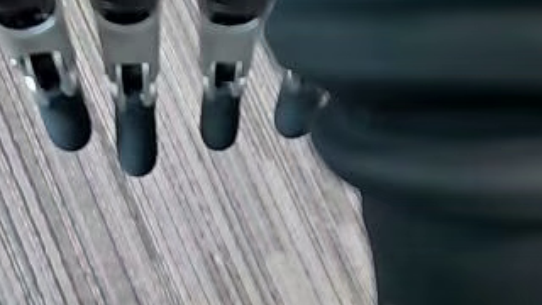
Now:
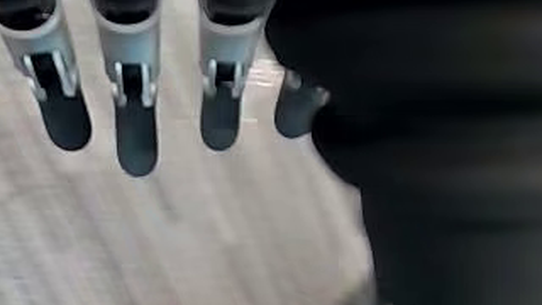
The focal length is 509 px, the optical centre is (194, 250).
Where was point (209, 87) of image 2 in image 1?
on the gripper
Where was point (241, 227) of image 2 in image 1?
out of view
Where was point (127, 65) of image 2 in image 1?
on the gripper
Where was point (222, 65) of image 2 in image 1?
on the gripper
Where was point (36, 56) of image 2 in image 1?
on the gripper
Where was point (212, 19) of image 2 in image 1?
on the gripper
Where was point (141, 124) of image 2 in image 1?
on the gripper
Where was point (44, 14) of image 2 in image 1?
on the gripper
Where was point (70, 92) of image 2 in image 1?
on the gripper
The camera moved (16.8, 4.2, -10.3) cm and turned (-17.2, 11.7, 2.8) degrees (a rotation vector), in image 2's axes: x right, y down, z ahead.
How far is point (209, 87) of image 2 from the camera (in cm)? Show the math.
Match in image 1: it moves with the camera, so can't triangulate
Depth by eye: about 14.8 cm
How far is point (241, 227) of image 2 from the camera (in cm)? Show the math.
Match in image 1: out of view, so can't triangulate
Depth by eye: about 80.4 cm
